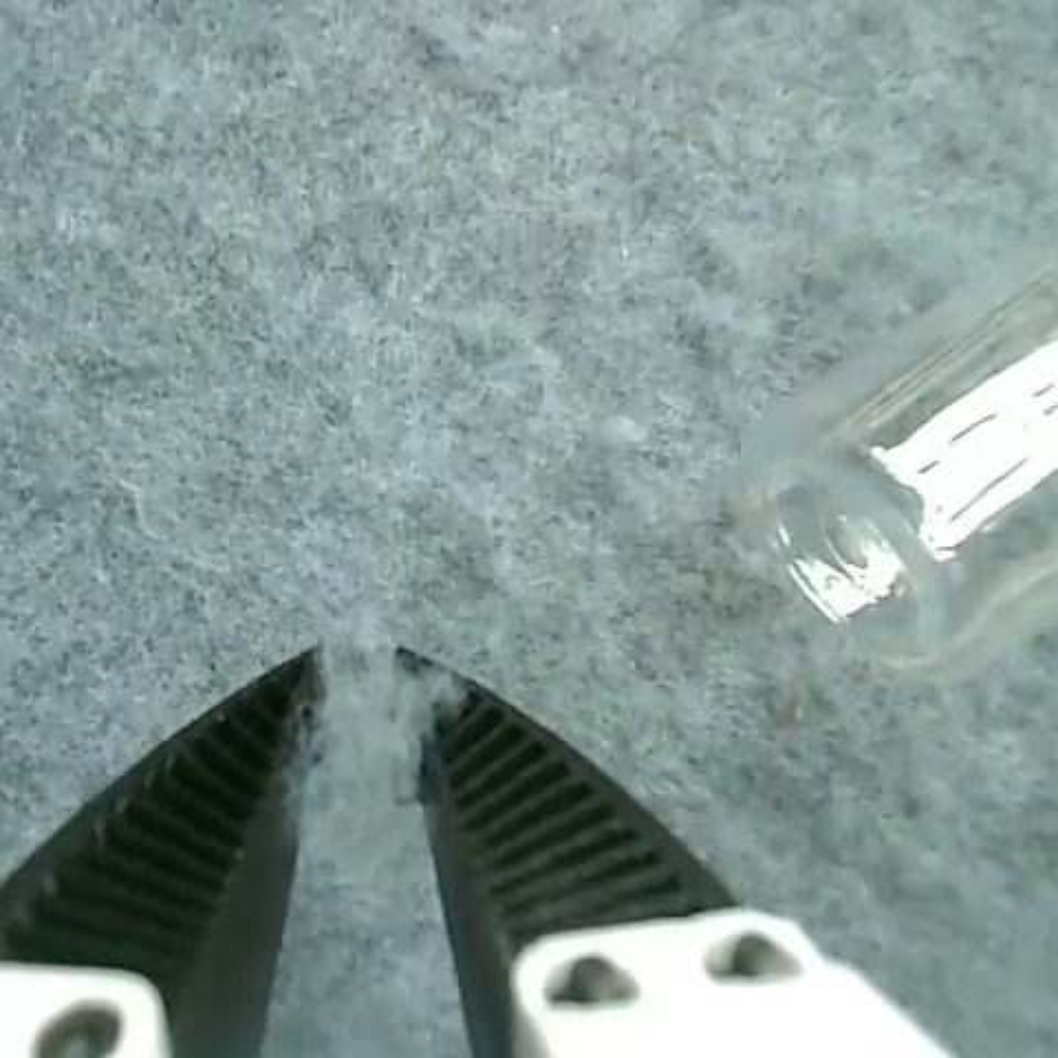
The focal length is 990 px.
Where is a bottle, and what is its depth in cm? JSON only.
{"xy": [920, 486], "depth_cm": 14.8}
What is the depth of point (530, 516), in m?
0.15
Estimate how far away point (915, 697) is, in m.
0.14
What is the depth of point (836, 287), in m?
0.15
